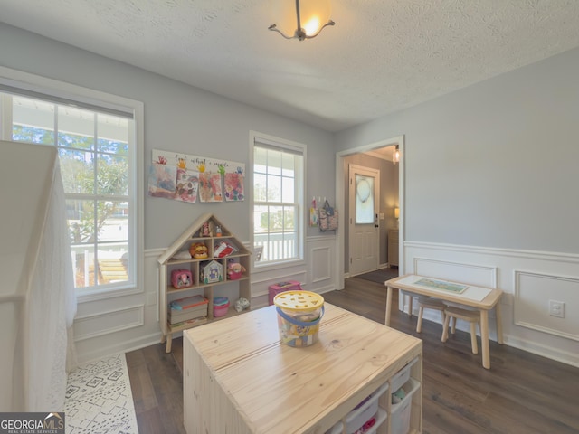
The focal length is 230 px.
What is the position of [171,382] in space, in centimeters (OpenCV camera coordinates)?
(-85, 118, 167)

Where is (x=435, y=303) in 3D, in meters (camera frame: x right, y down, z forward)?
(1.42, 0.84, 2.25)

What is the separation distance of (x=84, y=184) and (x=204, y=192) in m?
0.95

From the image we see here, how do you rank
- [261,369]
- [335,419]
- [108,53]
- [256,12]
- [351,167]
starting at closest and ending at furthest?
[335,419]
[261,369]
[256,12]
[108,53]
[351,167]

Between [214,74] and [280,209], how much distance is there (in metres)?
1.67

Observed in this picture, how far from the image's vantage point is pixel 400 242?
115 inches

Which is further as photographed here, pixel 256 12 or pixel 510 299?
pixel 510 299

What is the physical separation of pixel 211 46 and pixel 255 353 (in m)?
2.13

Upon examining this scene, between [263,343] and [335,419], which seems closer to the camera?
[335,419]

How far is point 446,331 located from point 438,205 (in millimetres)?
1281

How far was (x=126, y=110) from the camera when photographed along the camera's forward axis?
204cm

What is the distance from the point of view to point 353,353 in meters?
1.00

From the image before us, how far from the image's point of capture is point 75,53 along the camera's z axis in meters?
1.82

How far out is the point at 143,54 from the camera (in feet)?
6.25

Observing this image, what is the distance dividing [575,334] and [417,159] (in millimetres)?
1984

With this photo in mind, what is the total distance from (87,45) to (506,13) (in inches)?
117

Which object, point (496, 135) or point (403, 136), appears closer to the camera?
point (496, 135)

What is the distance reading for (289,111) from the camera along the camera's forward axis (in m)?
2.96

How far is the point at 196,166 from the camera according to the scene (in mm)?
2375

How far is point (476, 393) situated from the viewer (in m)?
1.56

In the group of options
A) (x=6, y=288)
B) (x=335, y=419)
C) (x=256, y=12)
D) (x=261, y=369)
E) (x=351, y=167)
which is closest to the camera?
(x=6, y=288)

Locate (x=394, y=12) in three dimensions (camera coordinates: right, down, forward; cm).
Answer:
(68, -132, 150)

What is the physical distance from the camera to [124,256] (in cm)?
208
